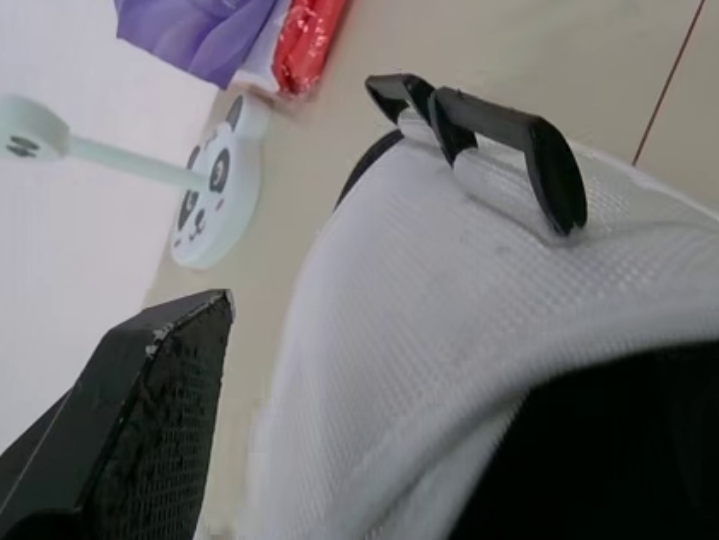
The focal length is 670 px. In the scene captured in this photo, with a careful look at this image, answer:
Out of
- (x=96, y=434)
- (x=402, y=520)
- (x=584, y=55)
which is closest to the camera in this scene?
(x=96, y=434)

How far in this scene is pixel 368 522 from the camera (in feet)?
0.280

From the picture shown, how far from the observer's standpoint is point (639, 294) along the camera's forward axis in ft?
0.239

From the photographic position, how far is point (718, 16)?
0.140m

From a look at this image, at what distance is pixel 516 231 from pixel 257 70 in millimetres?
310

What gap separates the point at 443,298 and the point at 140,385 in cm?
4.5

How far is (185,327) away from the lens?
82 millimetres

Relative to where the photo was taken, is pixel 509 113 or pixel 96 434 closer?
pixel 96 434

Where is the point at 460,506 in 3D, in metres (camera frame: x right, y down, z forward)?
(0.012, 0.029, 0.082)

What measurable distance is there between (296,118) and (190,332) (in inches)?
12.19

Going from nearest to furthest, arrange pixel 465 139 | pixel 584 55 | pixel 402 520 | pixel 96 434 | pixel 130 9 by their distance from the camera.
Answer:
pixel 96 434 → pixel 402 520 → pixel 465 139 → pixel 584 55 → pixel 130 9

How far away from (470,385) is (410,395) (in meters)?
0.011

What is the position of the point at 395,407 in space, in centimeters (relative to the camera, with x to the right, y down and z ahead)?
(0.5, 1.8, 9.0)

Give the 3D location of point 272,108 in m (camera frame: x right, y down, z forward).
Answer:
(-0.053, -0.098, 0.408)

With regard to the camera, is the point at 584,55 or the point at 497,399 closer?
the point at 497,399

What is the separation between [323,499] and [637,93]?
0.391 ft

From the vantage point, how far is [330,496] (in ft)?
0.296

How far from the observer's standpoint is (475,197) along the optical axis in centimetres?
10.9

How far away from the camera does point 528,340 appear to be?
0.255 ft

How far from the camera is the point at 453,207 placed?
114 millimetres

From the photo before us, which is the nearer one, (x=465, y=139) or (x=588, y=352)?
(x=588, y=352)

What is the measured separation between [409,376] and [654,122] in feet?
0.312

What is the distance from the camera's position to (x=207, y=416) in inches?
3.66
